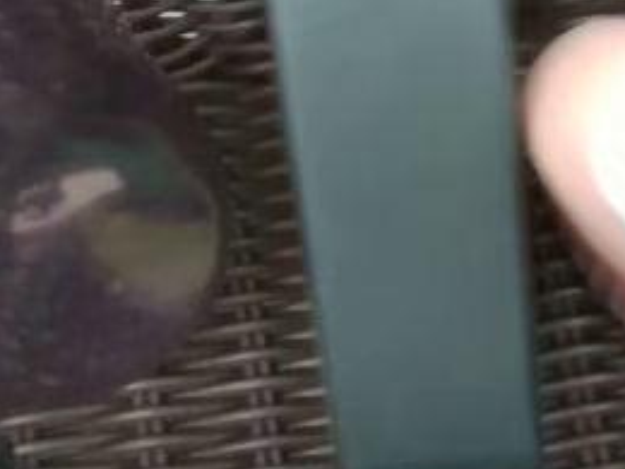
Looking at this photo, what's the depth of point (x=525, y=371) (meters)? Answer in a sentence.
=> The z-distance from the camera to point (x=525, y=371) is 0.219m.
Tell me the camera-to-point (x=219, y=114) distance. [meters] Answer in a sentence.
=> The distance between the lens and point (x=219, y=114) is 0.302m.
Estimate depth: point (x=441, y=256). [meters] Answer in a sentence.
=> From the lens, point (x=441, y=256) is about 0.212m away.
